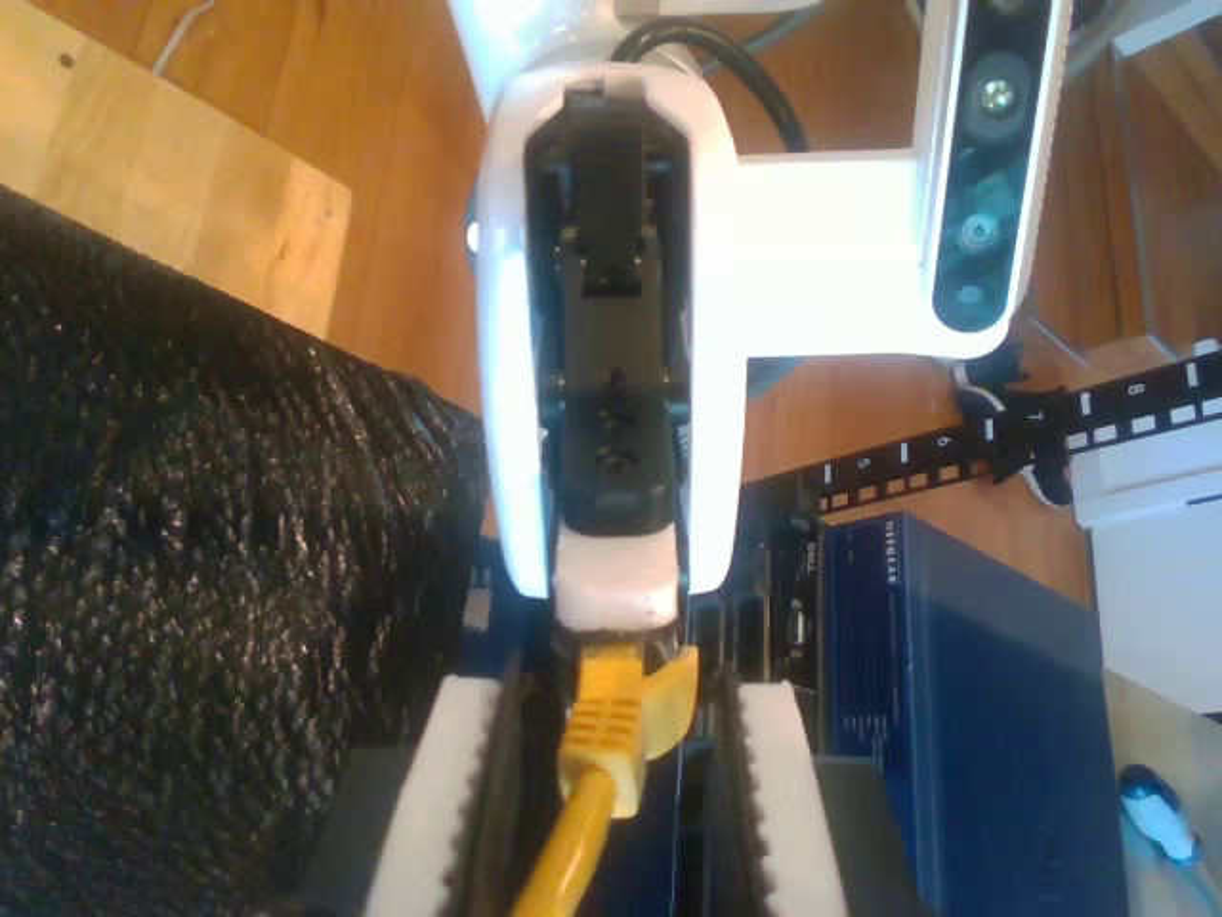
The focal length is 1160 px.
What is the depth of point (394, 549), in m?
0.595
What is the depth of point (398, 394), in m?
0.614
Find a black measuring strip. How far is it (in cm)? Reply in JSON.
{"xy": [1177, 396], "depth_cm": 48.0}
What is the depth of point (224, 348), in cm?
54.2
